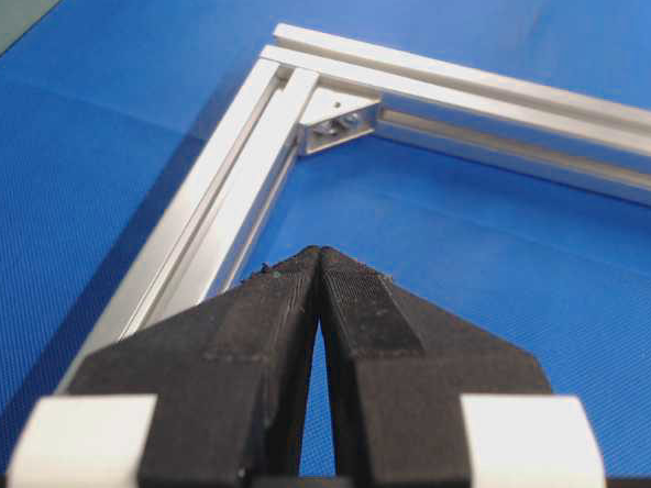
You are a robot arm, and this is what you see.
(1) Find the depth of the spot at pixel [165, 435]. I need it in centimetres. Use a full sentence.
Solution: The spot at pixel [165, 435] is at a depth of 6cm.
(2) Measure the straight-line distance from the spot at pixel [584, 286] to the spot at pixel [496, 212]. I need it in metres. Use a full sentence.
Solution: From the spot at pixel [584, 286] to the spot at pixel [496, 212] it is 0.05m.
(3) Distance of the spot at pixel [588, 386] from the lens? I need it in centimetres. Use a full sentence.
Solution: Seen from the camera, the spot at pixel [588, 386] lies at a depth of 25cm.
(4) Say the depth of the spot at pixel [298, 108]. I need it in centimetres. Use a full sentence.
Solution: From where the picture was taken, the spot at pixel [298, 108] is about 31cm away.
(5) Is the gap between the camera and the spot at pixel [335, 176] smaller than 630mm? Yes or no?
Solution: yes
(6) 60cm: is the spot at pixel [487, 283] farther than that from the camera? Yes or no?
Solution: no
